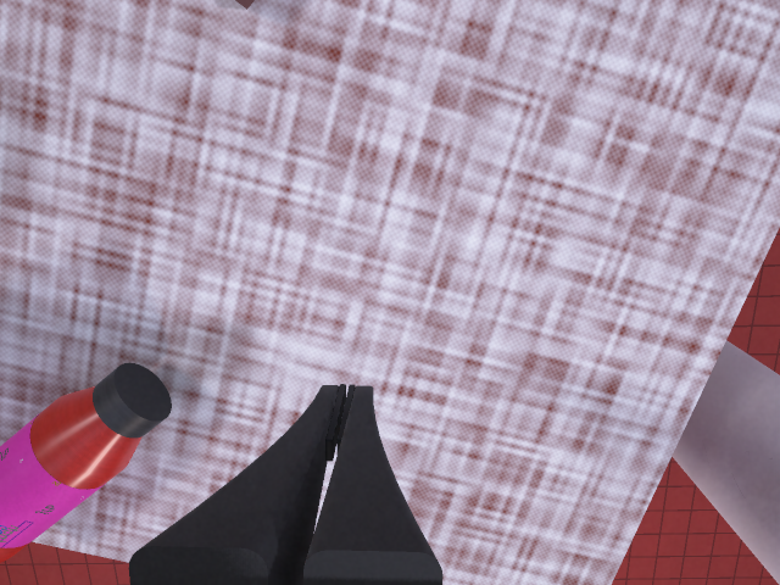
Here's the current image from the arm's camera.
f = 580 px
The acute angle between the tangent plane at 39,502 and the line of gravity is 71 deg.
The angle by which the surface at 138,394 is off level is 90 deg.
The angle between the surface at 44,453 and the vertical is 69 deg.
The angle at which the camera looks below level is 73 deg.
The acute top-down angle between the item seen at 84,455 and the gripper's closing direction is 40 deg.
